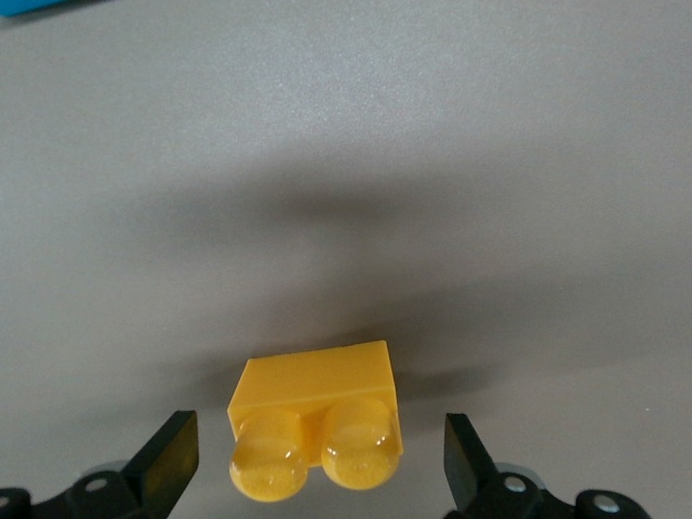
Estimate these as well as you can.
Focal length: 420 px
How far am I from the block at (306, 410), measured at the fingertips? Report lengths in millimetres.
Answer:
15 millimetres
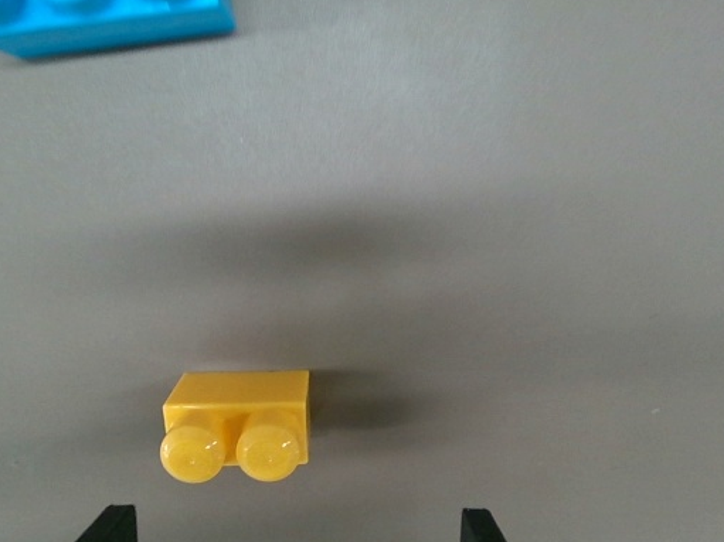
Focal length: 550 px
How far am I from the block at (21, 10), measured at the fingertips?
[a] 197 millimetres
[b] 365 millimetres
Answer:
a
